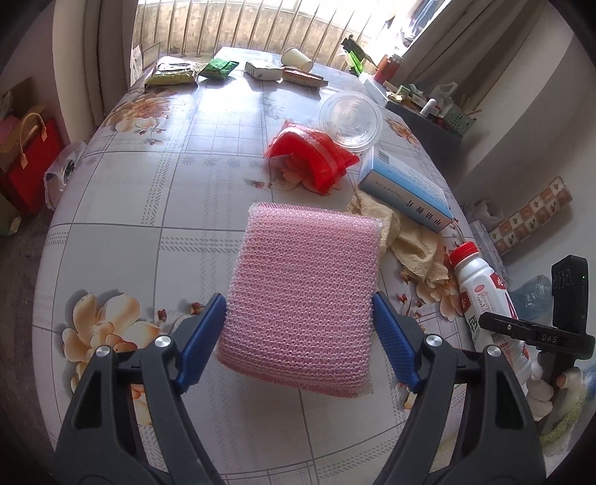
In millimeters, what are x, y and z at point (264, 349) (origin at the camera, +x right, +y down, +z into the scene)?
(-17, 52, 98)

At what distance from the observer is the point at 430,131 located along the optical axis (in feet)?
2.901

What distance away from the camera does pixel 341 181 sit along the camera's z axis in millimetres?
262

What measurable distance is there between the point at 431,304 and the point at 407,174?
0.528 ft

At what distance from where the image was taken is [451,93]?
814 mm

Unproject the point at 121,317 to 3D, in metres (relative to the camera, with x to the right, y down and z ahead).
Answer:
(-0.125, 0.056, 0.117)

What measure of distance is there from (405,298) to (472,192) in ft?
4.701

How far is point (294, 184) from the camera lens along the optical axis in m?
0.235

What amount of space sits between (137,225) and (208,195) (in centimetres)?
7.0

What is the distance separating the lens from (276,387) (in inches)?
5.24

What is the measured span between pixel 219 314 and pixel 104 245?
128 millimetres

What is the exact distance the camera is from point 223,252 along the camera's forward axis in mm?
172

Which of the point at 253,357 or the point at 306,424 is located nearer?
the point at 253,357

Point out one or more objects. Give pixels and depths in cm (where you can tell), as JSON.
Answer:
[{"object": "clear cup", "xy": [350, 119]}, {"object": "blue box", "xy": [405, 190], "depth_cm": 24.2}, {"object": "red bag", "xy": [313, 153], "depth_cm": 22.0}, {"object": "yellow cloth", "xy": [414, 243], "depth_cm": 23.3}, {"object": "worktop", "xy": [123, 223], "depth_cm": 15.1}]

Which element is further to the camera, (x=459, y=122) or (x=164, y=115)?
(x=459, y=122)

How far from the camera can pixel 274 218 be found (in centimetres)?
13.1

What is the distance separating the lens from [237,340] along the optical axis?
0.101m
